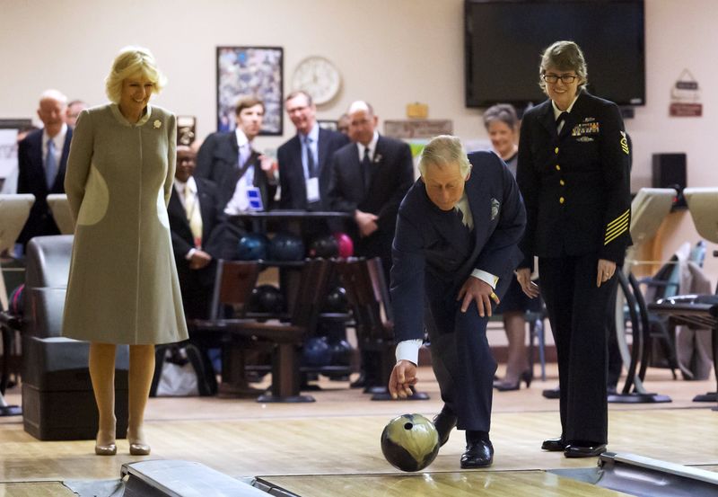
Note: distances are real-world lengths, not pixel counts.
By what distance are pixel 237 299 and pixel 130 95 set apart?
18.1 feet

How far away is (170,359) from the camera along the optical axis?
15.0m

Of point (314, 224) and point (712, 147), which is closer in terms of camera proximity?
point (314, 224)

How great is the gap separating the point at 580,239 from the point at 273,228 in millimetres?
6656

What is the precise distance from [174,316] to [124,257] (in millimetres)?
367

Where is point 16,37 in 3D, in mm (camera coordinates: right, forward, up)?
(-2730, 20094, 1681)

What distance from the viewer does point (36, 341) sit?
35.9ft

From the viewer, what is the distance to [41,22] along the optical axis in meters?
20.2

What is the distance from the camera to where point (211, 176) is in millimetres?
16047

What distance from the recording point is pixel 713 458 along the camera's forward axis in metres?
8.84

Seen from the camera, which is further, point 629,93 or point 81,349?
point 629,93

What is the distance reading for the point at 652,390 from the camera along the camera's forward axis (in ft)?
50.4

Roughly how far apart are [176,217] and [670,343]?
406 centimetres

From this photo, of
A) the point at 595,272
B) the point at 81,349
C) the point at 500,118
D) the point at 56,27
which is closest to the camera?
the point at 595,272

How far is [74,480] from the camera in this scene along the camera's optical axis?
8039 mm

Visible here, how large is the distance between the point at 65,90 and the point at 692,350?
18.7 ft

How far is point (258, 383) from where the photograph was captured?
1630 cm

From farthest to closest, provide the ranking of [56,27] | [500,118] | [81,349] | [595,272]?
1. [56,27]
2. [500,118]
3. [81,349]
4. [595,272]

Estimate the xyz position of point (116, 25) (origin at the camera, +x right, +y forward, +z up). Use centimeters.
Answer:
(-197, 2041, 180)

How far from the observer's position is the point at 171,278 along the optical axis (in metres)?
9.77

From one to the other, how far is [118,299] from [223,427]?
7.06ft

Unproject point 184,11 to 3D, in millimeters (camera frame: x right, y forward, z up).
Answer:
(-1423, 20547, 1931)

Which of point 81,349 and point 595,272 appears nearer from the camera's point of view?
point 595,272
